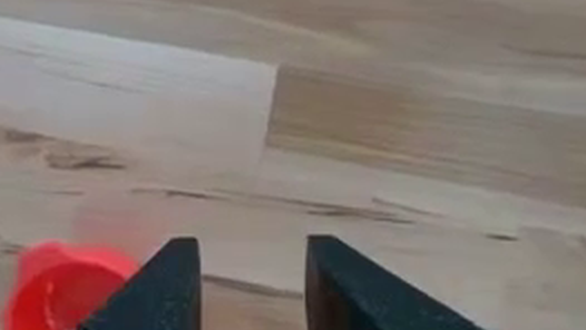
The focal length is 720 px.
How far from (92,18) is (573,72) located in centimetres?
18.4

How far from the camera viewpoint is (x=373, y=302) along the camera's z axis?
84 mm

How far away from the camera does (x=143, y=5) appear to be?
27.8 centimetres

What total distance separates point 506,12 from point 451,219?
3.19 inches

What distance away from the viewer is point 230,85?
0.28m

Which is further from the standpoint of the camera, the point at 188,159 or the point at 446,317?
the point at 188,159

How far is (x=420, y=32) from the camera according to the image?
281 mm

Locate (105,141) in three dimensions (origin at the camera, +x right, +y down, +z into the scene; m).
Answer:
(-0.076, -0.010, 0.286)

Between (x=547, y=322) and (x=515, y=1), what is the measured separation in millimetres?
125

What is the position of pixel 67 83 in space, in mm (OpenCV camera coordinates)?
(-91, -33, 282)

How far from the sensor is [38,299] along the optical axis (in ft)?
0.91

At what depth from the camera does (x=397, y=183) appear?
0.29 m

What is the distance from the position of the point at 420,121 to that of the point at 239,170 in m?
0.07

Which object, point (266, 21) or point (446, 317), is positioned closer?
point (446, 317)

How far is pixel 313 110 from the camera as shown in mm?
285

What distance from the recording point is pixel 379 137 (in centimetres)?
28.7
